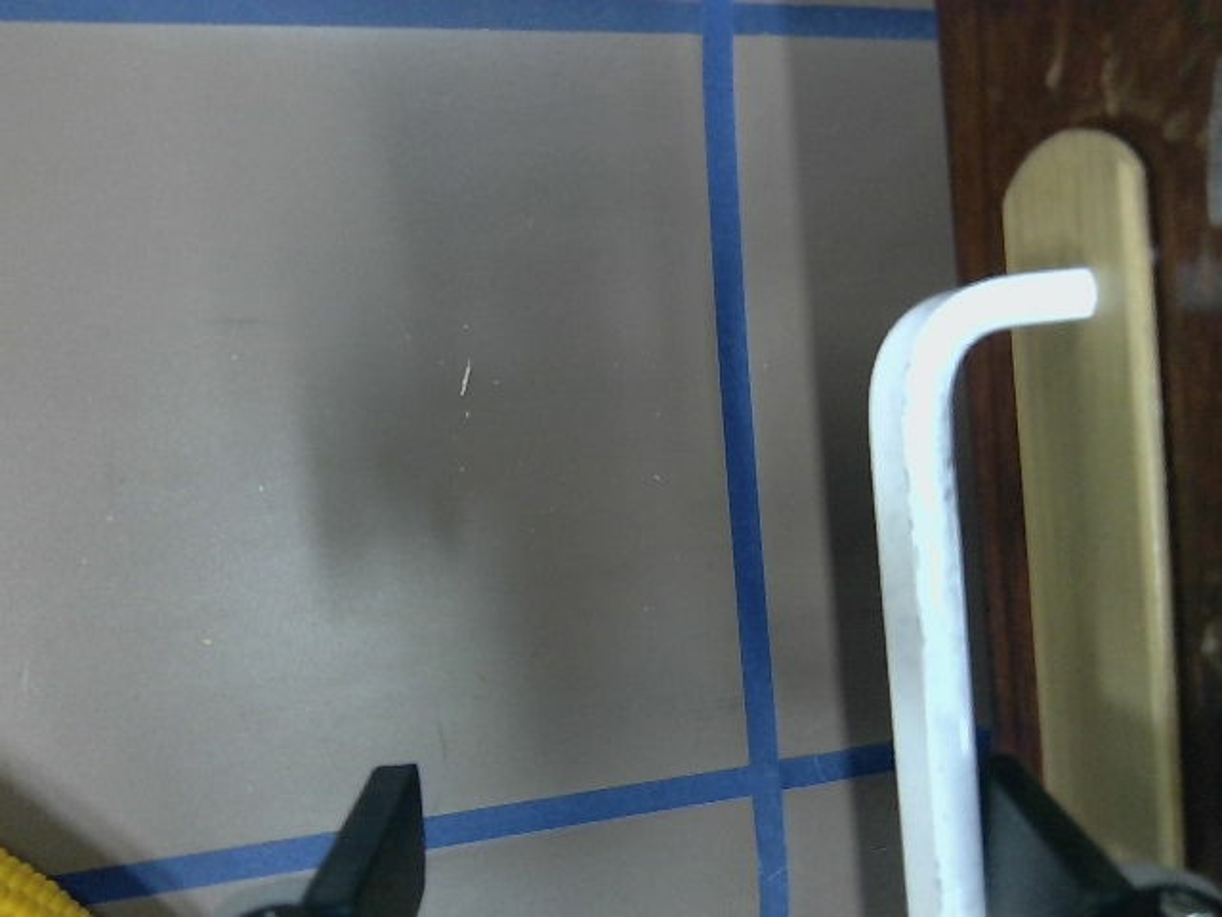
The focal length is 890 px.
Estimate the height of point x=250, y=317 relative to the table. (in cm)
Approx. 0.0 cm
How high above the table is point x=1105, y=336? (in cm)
Approx. 14.3 cm
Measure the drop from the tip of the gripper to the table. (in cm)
Approx. 11.5 cm
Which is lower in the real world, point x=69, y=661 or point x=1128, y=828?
Point x=69, y=661
